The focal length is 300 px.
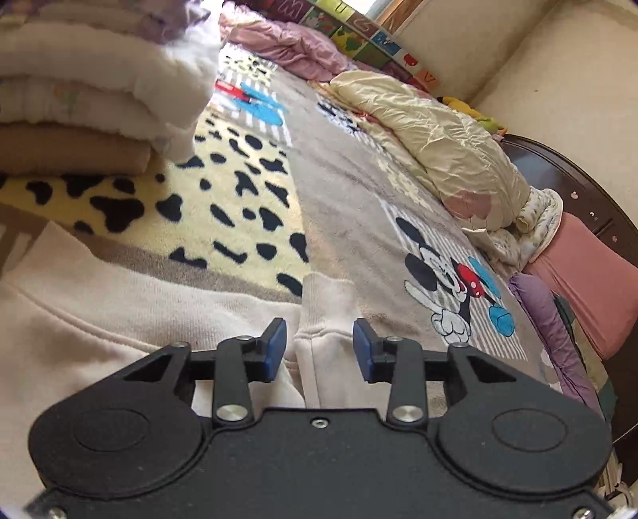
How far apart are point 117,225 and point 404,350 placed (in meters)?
0.188

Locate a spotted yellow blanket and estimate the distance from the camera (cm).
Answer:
(239, 180), 28.3 cm

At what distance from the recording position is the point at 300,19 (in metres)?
1.102

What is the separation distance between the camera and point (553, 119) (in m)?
1.086

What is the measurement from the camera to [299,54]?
36.51 inches

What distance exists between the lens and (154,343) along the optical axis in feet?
0.429

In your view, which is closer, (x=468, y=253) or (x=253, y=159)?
(x=253, y=159)

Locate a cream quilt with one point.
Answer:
[439,136]

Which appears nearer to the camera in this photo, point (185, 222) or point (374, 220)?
point (185, 222)

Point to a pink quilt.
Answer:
(287, 44)

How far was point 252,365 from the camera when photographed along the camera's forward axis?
94mm

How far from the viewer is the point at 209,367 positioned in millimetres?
88

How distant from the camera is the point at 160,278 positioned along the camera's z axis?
6.56 inches

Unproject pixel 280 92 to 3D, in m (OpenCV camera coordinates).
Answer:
(-0.096, -0.397, 0.633)

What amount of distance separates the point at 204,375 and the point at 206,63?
20.3cm

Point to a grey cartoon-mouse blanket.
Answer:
[351,208]

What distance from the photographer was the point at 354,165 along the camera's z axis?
0.536 meters

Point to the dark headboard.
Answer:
[578, 188]

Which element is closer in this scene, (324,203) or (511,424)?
(511,424)

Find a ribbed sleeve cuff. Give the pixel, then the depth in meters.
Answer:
(325,300), 0.190 meters

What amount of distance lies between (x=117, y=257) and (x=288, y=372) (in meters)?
0.126

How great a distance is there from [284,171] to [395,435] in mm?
338

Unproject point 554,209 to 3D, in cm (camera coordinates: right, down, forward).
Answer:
(90.5, -18.8, 88.3)
